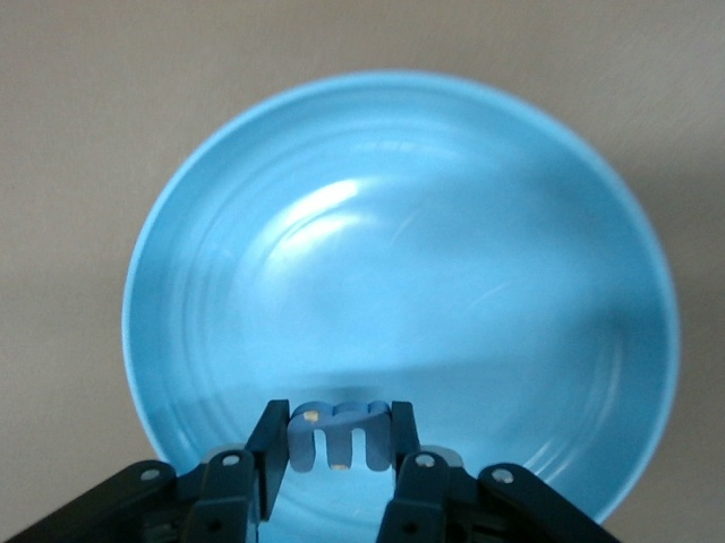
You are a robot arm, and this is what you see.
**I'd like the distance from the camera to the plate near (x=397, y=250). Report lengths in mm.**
Approx. 172 mm.

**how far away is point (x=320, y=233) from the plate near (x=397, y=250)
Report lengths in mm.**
Approx. 31 mm.

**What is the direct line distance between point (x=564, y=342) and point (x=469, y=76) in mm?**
Approx. 107 mm.

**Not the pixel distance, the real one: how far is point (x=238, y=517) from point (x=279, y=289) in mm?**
Approx. 103 mm.

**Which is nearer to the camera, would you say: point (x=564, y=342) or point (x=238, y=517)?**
Point (x=238, y=517).

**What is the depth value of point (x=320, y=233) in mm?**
Approx. 174 mm.

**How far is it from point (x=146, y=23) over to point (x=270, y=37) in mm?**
Approx. 50 mm.

